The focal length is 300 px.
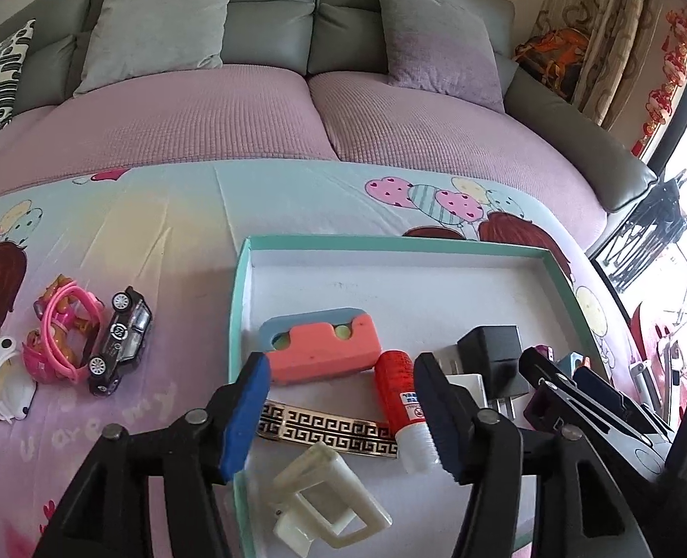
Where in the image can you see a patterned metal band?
[330, 428]

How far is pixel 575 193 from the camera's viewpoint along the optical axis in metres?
0.549

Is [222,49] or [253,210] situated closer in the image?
[253,210]

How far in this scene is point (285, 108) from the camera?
1.450ft

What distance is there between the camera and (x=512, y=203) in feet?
1.190

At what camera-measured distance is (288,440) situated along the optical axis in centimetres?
13.8

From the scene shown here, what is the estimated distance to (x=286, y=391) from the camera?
167mm

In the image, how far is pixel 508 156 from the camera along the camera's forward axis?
19.64 inches

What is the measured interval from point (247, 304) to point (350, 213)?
5.23 inches

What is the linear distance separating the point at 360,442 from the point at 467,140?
0.529 metres

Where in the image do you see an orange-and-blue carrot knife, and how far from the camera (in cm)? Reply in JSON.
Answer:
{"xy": [322, 345], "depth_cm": 16.8}

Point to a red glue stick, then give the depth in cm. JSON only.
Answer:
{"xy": [401, 395], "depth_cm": 14.7}

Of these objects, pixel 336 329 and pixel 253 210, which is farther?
pixel 253 210

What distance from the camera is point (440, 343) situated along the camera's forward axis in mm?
206

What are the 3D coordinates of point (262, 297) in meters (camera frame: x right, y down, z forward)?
(-0.056, 0.013, 0.204)

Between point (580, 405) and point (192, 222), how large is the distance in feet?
0.966

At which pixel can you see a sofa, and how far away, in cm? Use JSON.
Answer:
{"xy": [242, 107], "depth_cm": 41.1}

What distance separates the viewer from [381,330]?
0.672 feet

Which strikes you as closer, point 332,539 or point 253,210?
point 332,539

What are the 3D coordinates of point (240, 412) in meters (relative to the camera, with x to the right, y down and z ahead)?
(-0.031, 0.040, 0.081)

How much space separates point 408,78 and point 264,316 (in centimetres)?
71.3

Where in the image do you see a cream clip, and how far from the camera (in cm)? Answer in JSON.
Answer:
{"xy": [325, 499], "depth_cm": 11.2}

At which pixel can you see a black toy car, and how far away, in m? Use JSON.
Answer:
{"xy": [120, 342], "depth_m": 0.139}
